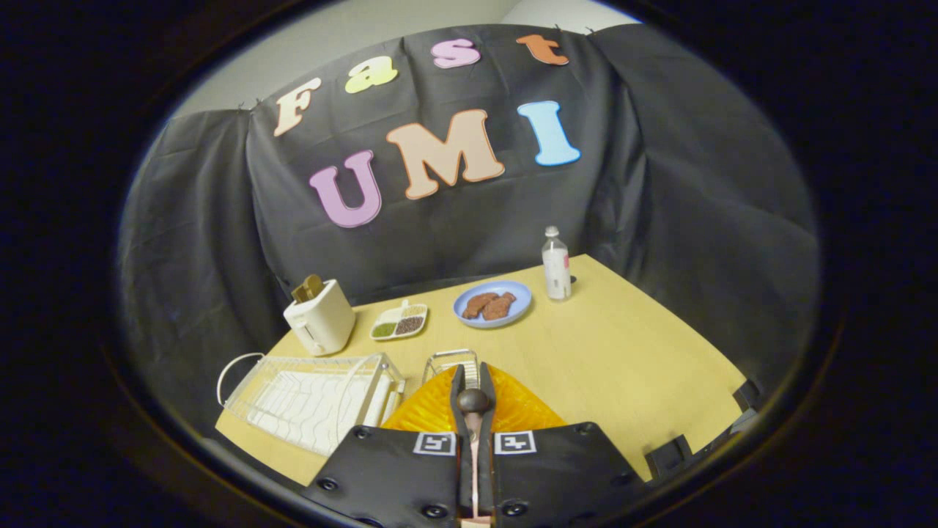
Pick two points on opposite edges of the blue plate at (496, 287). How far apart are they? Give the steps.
Real size ≈ 20.1 cm
Edge pixels: (455, 314), (530, 295)
Size in pixels = √((530 - 455)² + (314 - 295)²) = 77 px
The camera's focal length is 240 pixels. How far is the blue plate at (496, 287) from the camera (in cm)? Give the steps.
Distance from the camera = focal length × real size / size in pixels = 240 × 20.1 / 77 = 62.6 cm
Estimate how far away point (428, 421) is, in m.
0.079
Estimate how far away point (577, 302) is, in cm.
53.5
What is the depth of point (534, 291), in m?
0.635
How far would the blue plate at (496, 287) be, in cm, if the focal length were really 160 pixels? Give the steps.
Distance from the camera = focal length × real size / size in pixels = 160 × 20.1 / 77 = 41.8 cm
